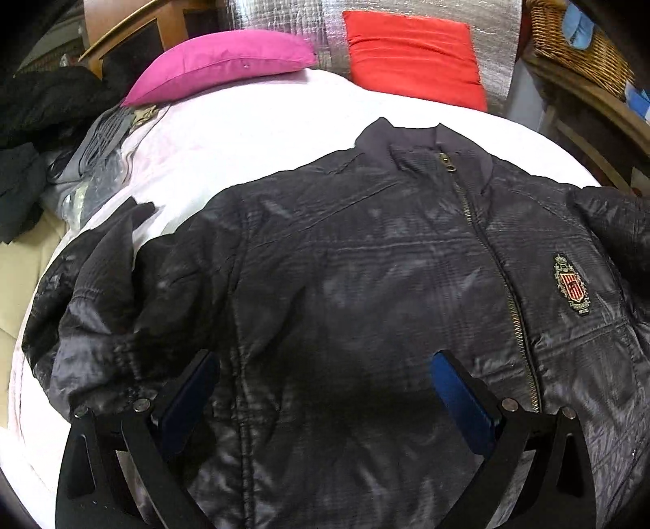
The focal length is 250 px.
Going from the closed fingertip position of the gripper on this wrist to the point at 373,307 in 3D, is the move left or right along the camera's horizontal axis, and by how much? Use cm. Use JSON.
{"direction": "right", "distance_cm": 2.8}

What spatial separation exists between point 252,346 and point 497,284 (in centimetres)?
15.4

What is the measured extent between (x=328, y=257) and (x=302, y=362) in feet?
0.22

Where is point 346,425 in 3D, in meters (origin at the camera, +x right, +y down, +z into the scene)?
(0.011, 0.069, 0.104)

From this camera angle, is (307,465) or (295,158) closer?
(307,465)

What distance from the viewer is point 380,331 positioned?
5.12 inches

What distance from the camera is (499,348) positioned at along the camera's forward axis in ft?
0.37

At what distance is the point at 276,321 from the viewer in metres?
0.13

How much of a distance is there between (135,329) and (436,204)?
0.22 metres

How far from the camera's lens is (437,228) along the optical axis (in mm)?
165

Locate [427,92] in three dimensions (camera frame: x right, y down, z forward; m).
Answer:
(0.256, -0.461, 0.449)

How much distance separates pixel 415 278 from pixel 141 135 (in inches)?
21.16

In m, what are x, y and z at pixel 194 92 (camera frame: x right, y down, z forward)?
(-0.248, -0.359, 0.330)

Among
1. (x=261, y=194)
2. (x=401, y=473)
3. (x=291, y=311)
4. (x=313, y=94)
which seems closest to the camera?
(x=401, y=473)

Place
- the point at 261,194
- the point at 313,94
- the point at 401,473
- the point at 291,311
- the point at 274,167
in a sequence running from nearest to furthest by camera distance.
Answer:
the point at 401,473 < the point at 291,311 < the point at 261,194 < the point at 274,167 < the point at 313,94

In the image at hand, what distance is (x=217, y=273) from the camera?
5.71 inches

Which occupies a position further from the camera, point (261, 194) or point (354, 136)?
point (354, 136)

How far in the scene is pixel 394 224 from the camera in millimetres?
171

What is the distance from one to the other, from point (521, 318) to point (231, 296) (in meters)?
0.18

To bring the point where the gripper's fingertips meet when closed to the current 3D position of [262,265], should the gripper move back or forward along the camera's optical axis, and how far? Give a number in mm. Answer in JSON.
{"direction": "forward", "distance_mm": 22}

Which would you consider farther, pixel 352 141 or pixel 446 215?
pixel 352 141

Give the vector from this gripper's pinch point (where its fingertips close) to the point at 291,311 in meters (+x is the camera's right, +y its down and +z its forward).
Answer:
(-0.017, -0.017, 0.007)

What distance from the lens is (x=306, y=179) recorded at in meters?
0.21

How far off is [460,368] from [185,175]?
0.36m

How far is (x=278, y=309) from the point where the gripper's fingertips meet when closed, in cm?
3.1

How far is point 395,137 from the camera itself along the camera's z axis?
0.801ft

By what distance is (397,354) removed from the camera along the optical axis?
0.399 ft
